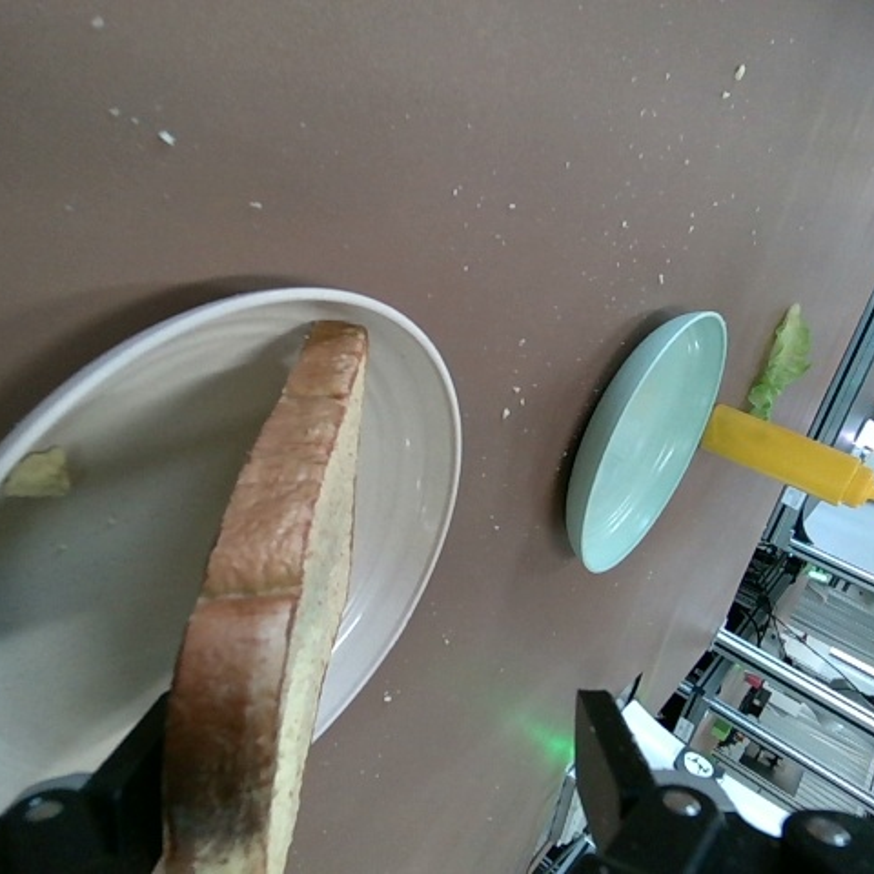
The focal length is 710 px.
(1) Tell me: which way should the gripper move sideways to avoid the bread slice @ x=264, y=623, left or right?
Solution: Right
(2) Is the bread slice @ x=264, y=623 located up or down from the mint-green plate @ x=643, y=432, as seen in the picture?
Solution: Down
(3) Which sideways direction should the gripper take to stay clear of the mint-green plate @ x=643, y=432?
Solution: Left
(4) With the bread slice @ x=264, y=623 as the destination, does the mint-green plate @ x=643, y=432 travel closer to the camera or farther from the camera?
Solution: Closer
